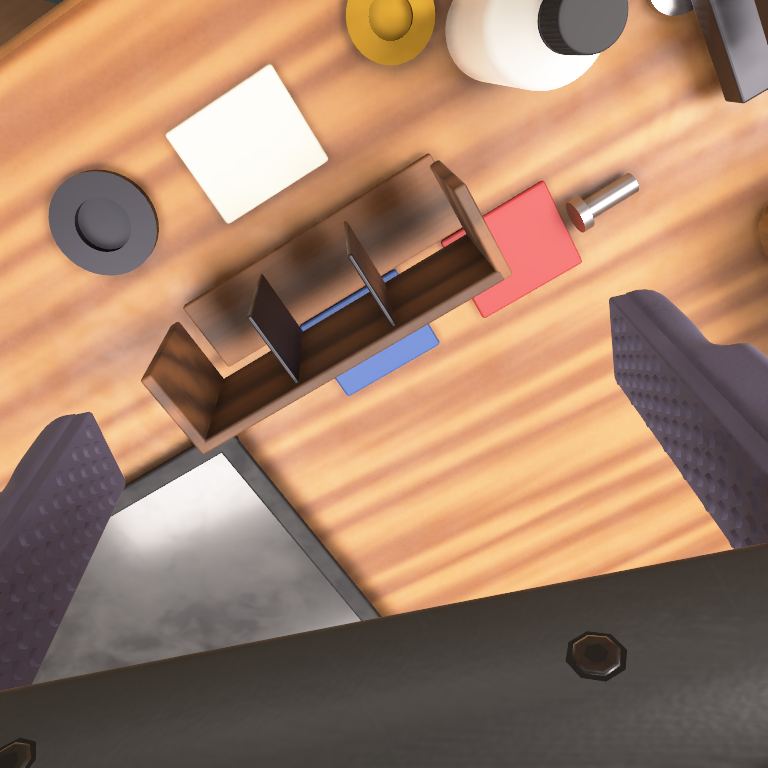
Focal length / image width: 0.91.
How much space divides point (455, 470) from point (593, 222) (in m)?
0.246

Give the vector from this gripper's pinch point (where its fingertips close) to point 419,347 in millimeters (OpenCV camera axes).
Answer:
(36, -32, 426)

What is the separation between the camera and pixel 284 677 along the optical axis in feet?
0.203

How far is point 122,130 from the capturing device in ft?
1.626

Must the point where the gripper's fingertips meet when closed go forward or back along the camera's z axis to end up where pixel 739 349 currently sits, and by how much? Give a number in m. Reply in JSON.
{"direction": "back", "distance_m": 0.038}

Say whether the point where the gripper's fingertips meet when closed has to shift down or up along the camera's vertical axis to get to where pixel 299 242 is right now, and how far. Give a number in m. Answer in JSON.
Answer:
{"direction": "up", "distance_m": 0.108}

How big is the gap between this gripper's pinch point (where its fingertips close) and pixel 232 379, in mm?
374

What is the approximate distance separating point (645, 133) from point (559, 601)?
1.762 ft

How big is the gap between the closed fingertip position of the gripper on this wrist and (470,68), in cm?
36.6

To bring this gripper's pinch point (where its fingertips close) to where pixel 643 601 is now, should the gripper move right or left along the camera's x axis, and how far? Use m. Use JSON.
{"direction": "right", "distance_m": 0.029}

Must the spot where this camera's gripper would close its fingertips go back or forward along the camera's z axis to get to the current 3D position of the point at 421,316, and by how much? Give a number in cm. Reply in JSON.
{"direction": "forward", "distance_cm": 26.5}

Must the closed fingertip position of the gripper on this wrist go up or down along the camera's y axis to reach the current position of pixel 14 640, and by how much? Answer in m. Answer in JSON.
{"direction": "down", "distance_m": 0.038}

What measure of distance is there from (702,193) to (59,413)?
0.545 metres

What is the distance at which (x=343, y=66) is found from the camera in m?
0.490

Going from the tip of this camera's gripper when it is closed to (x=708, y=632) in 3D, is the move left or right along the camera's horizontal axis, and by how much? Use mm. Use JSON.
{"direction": "right", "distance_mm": 32}

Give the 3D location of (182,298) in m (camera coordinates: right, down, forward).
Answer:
(-0.157, -0.067, 0.550)

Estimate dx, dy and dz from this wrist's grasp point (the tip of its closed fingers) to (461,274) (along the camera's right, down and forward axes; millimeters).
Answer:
(54, -70, 282)

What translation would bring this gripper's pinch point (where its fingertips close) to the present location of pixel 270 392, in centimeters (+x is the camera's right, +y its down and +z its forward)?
(-6.6, 0.3, 29.5)

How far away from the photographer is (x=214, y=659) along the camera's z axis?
0.214 ft

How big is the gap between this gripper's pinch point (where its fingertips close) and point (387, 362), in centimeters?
43.0
